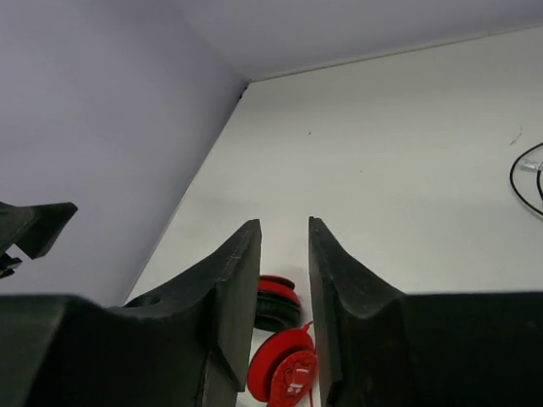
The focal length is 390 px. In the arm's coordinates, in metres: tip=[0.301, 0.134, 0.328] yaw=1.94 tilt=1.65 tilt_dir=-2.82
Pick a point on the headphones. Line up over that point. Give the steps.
Headphones: at (283, 365)
Where the gripper would land: (499, 404)
Gap right in the image ≈ -0.183 m
Gap up in the image ≈ 0.050 m
Image right, in the arm's axes = (cos(yaw), sin(yaw)) = (cos(1.94), sin(1.94)) = (-0.361, 0.933)
Image up, in the arm's axes = (-sin(yaw), cos(yaw)) = (-0.933, -0.361)
Move = gap right × image right + gap up × image up = -0.183 × (-0.361, 0.933) + 0.050 × (-0.933, -0.361) = (0.019, -0.189) m
New position = tip + move = (0.301, 0.134) + (0.019, -0.189) = (0.320, -0.055) m
Distance to move = √(0.019² + (-0.189)²) = 0.190 m
Lined up before the move (within 0.02 m)? 0.190 ≥ 0.02, so no
